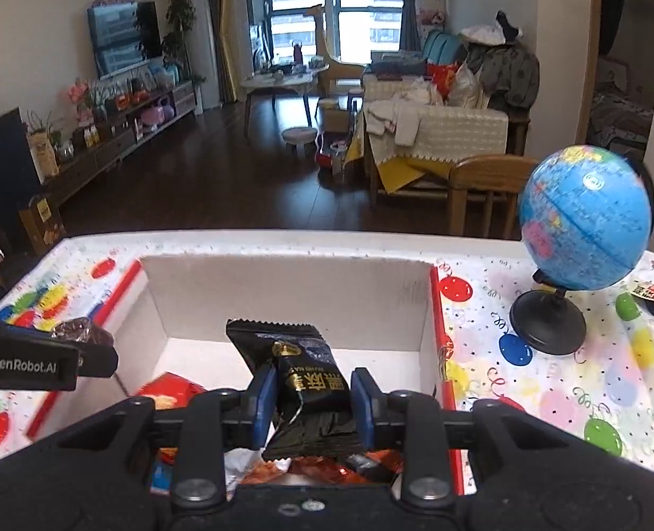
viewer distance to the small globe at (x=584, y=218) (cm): 27
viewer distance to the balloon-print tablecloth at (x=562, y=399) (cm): 31
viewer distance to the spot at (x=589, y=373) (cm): 33
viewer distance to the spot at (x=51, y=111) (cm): 227
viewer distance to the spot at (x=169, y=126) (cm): 380
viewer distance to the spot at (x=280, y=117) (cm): 370
